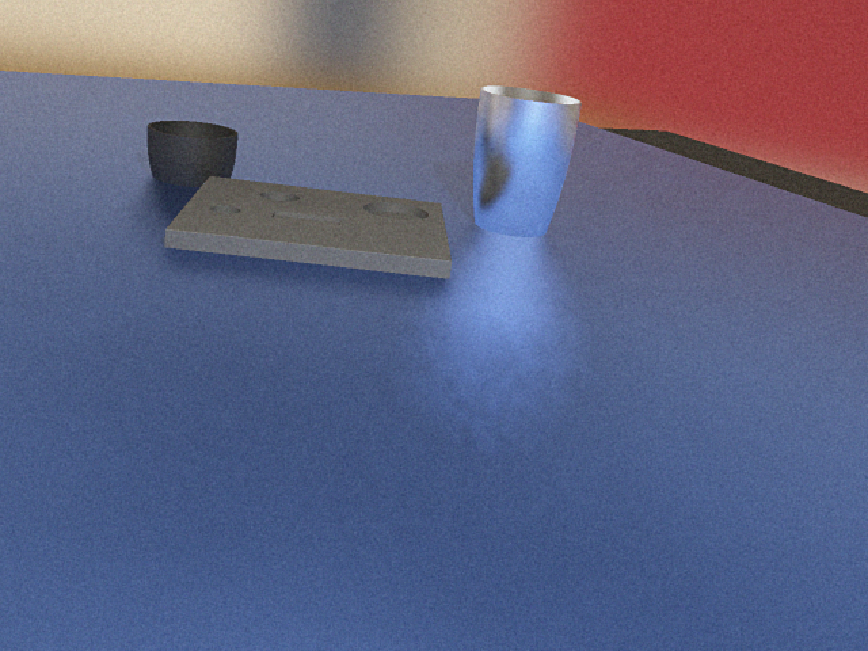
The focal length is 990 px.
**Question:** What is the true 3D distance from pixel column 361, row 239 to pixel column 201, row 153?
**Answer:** about 7.7 inches

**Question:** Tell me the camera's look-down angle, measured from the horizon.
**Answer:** about 20 deg

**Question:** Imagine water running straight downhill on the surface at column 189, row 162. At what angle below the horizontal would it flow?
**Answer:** about 84 deg

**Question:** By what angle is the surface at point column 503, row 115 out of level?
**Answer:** about 89 deg

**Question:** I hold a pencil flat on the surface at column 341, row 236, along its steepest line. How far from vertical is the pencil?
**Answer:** about 90 deg

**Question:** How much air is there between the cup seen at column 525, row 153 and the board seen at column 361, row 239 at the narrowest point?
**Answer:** about 1.1 inches

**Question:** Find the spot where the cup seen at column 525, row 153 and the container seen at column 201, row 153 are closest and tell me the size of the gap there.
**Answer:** about 7.9 inches

